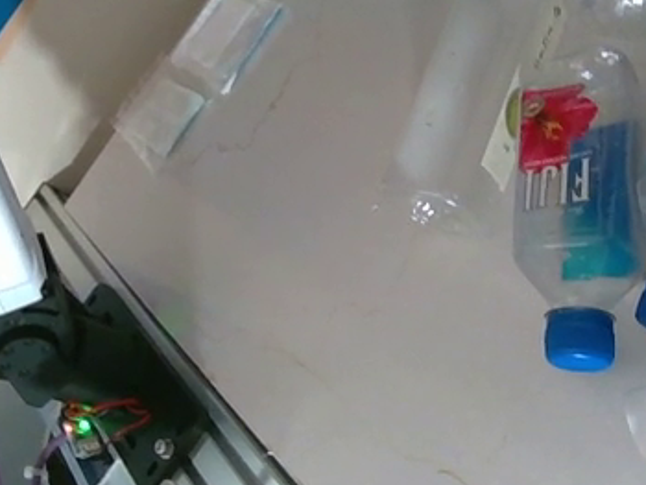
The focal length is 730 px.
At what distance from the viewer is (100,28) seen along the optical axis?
746 millimetres

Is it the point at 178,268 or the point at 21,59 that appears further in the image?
the point at 21,59

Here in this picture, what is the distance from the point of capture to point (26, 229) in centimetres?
42.5

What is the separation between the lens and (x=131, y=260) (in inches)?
24.65

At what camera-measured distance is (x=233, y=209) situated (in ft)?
1.874

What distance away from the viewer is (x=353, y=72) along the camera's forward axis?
0.552 metres

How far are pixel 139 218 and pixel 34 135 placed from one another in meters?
0.199

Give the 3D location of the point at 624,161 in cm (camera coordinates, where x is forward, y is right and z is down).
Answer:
(34.4, 14.3, -3.9)

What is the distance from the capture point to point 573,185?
34.1cm

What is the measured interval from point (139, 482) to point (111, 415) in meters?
0.054

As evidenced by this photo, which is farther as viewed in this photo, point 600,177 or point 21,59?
point 21,59

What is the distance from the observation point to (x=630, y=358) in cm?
34.5

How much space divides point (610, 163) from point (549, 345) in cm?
9.1

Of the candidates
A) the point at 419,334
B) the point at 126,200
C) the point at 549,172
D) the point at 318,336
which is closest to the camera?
the point at 549,172

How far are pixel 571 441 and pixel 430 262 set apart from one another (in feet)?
0.438

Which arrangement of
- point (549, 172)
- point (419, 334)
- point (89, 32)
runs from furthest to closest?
point (89, 32)
point (419, 334)
point (549, 172)

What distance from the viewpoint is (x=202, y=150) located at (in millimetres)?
629

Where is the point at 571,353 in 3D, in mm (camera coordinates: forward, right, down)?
(325, 111, 49)

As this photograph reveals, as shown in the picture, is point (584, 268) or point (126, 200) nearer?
point (584, 268)

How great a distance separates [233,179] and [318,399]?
0.706 ft

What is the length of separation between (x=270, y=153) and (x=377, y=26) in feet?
0.423

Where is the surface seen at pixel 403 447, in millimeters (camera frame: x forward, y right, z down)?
(398, 44, 112)

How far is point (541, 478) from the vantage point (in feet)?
1.137
